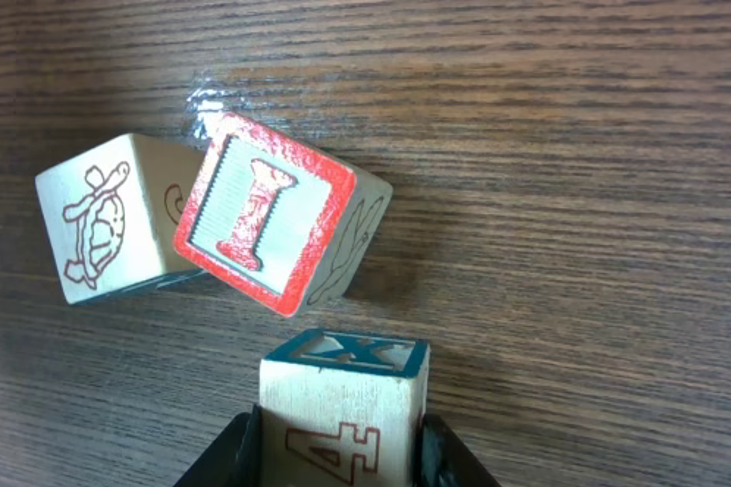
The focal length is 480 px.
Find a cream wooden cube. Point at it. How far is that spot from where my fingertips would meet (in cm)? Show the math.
Where the fingertips would meet: pixel (339, 437), depth ≈ 9.5 cm
Cream wooden cube: pixel (112, 191), depth ≈ 9.9 cm
Ahead = object depth − fingertip depth = 9.9 − 9.5 = 0.4 cm
Right of the fingertips ≈ -4.7 cm
Down from the fingertips ≈ -5.0 cm
Distance = √(ahead² + right² + down²) = √(0.4² + (-4.7)² + (-5.0)²) = 6.9 cm
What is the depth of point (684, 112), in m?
0.091
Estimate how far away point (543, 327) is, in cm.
10.2
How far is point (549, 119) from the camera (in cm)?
9.9
